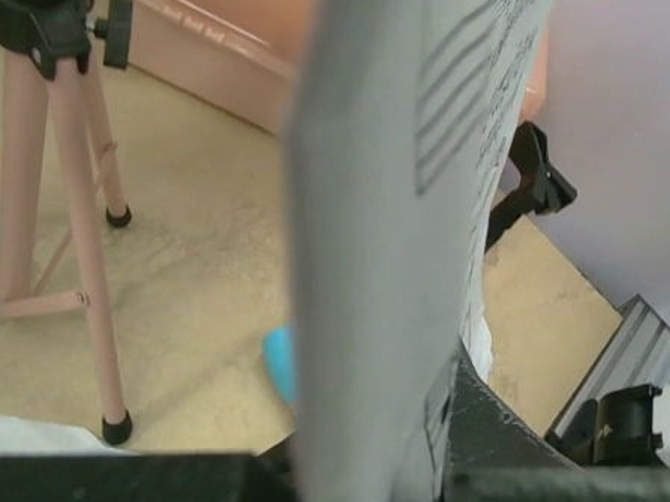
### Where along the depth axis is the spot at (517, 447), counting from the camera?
8.2 centimeters

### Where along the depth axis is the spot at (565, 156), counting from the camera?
77.9 centimeters

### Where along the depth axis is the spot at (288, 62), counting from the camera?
62.9 centimeters

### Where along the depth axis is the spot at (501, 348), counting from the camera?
68.9 centimeters

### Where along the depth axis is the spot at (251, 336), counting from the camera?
59.7 centimeters

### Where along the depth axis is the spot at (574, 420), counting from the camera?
65.2 centimeters

